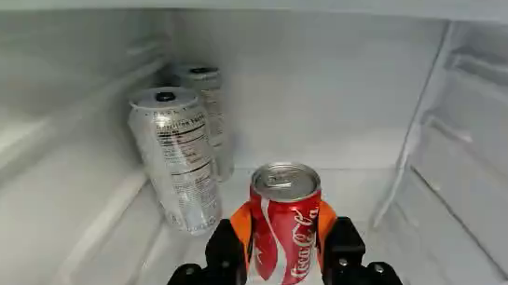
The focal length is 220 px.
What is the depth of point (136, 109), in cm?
18.0
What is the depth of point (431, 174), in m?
0.347
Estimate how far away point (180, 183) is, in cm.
21.2
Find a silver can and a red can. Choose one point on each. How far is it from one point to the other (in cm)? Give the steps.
Silver can: pixel (180, 164), depth ≈ 20.1 cm
Red can: pixel (285, 234), depth ≈ 17.2 cm
Difference in the image plane ≈ 11.0 cm
Depth difference = 20.1 - 17.2 = 2.9 cm
Total distance = √(difference in the image plane² + depth difference²) = √(11.0² + 2.9²) = 11.4 cm
